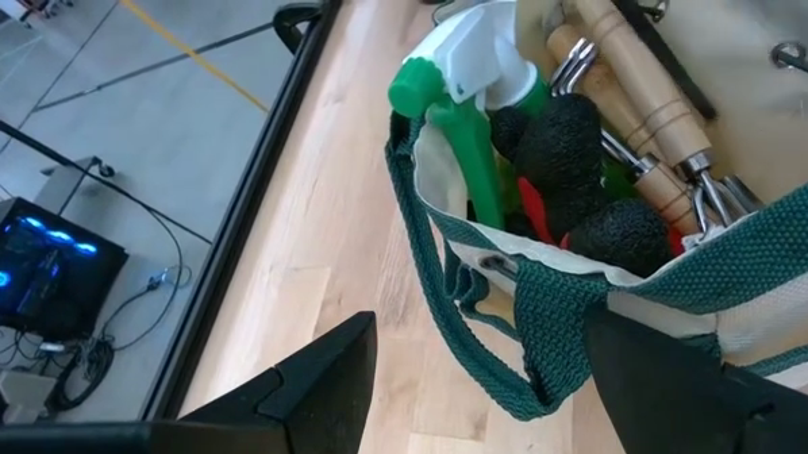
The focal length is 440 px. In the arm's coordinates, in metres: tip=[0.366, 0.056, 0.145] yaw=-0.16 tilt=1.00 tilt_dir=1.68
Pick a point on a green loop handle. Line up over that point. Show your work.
Green loop handle: pixel (541, 358)
Where the gripper would land: (568, 437)
Error right in the picture ≈ 0.011 m, after correcting for the viewing angle (in raw pixels, the point is left of the landing spot)
Error up in the picture ≈ -0.002 m
Picture right, in the arm's axes = (cos(yaw), sin(yaw)) = (cos(-0.16), sin(-0.16)) = (0.987, -0.159)
Picture up, in the arm's axes = (-sin(yaw), cos(yaw)) = (0.159, 0.987)
Move = error right × picture right + error up × picture up = 0.011 × (0.987, -0.159) + (-0.002) × (0.159, 0.987) = (0.011, -0.004) m
Goal = tip + move = (0.366, 0.056) + (0.011, -0.004) = (0.377, 0.052) m
Length of the move = √(0.011² + (-0.004)²) = 0.012 m
Lined up already (within 0.02 m)? 0.012 < 0.02, so yes
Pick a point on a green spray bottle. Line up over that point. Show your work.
Green spray bottle: pixel (453, 95)
Where the gripper would land: (568, 437)
Error right in the picture ≈ -0.001 m
Error up in the picture ≈ 0.083 m
Picture right, in the arm's axes = (cos(yaw), sin(yaw)) = (cos(-0.16), sin(-0.16)) = (0.987, -0.159)
Picture up, in the arm's axes = (-sin(yaw), cos(yaw)) = (0.159, 0.987)
Move = error right × picture right + error up × picture up = -0.001 × (0.987, -0.159) + 0.083 × (0.159, 0.987) = (0.012, 0.082) m
Goal = tip + move = (0.366, 0.056) + (0.012, 0.082) = (0.378, 0.138) m
Length of the move = √(0.012² + 0.082²) = 0.083 m
Lined up already (within 0.02 m)? 0.083 ≥ 0.02, so no
